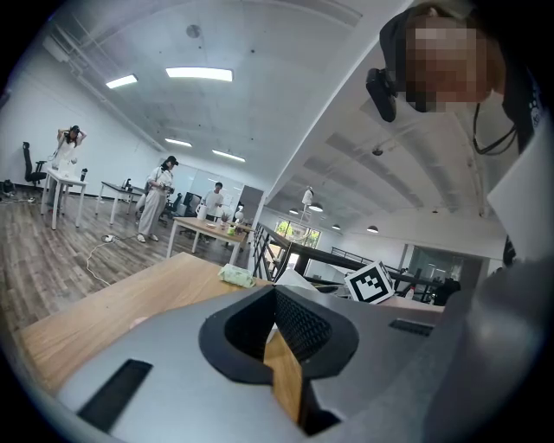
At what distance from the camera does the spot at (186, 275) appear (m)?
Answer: 0.49 m.
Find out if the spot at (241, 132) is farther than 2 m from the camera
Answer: Yes.
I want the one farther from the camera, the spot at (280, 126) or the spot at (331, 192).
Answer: The spot at (331, 192).
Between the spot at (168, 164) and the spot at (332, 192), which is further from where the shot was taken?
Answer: The spot at (332, 192).
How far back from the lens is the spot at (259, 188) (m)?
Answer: 5.21 m.
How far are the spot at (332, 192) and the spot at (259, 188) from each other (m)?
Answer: 3.15 m.
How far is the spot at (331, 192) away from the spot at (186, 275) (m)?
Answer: 5.86 m.
